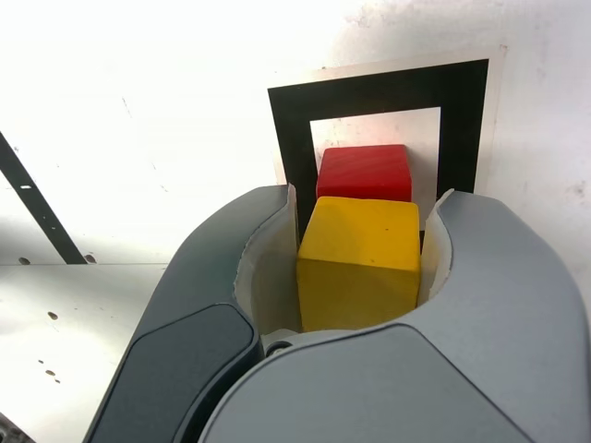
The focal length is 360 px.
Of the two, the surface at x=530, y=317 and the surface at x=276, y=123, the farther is the surface at x=276, y=123.
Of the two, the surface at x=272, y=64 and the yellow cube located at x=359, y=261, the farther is the surface at x=272, y=64.
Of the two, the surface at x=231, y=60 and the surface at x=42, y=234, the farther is the surface at x=42, y=234.
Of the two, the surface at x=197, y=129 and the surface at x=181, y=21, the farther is the surface at x=197, y=129.
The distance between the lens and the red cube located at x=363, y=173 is 159 millimetres.
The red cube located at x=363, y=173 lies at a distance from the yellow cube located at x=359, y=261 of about 59 millimetres.
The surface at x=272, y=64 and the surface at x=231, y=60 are 20 millimetres apart.
